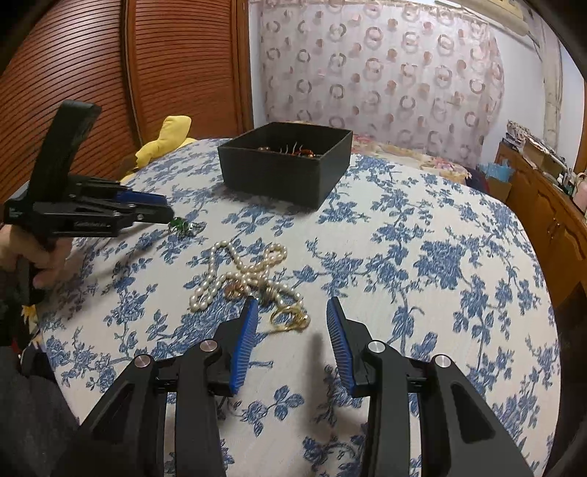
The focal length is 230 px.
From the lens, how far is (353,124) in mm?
1830

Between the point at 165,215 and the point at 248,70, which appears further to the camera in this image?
the point at 248,70

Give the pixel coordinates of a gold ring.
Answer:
[290,317]

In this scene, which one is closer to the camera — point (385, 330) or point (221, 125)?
point (385, 330)

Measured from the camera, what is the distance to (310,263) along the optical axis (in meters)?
0.18

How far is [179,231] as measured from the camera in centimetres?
21.6

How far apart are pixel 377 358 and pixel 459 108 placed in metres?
2.20

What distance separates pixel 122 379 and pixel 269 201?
22.1 cm

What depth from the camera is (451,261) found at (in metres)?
0.17

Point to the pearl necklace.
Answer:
[239,275]

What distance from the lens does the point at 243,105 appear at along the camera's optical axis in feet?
4.06

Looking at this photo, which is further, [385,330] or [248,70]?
[248,70]

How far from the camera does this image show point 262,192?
0.25 m

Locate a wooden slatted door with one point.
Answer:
(128, 73)

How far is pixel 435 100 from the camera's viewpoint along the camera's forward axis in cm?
133.0

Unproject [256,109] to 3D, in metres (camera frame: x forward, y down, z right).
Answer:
(2.009, -1.432, -0.365)

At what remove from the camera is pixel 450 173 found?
0.97 metres

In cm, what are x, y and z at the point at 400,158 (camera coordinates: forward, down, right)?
(108.1, -49.1, 59.6)

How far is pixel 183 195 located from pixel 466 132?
219.0 centimetres

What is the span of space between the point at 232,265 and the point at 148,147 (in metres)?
0.62
